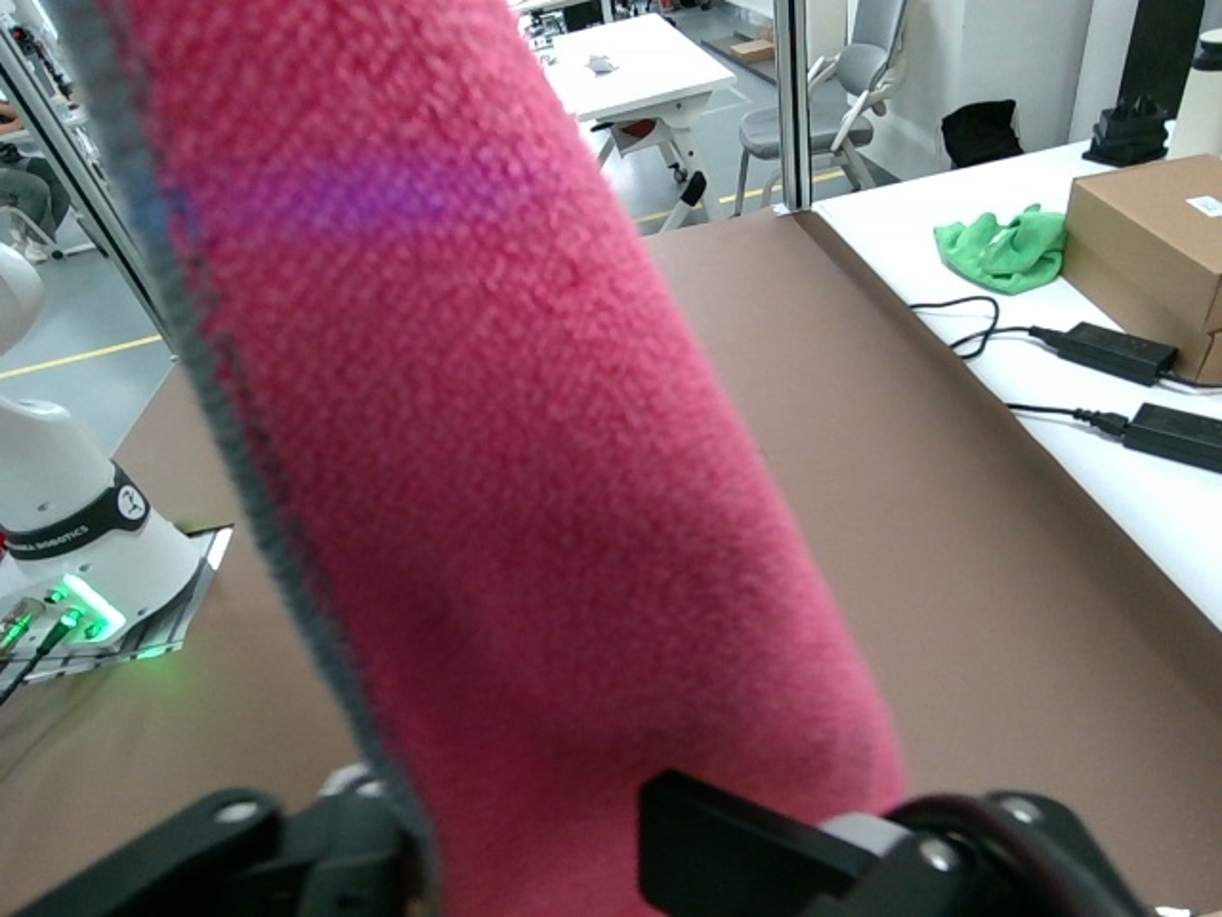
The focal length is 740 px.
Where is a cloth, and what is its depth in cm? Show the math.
Location: (558, 597)
Endpoints: (252, 519), (671, 304)
Apparent size = sqrt((671 - 252)**2 + (519 - 304)**2) = 471 px
Physical size ~ 6.7 cm
Distance = focal length * physical size / apparent size = 740 * 6.7 / 471 = 10.5 cm
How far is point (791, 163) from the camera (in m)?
1.279
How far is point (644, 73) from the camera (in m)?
2.355
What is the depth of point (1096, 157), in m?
1.257
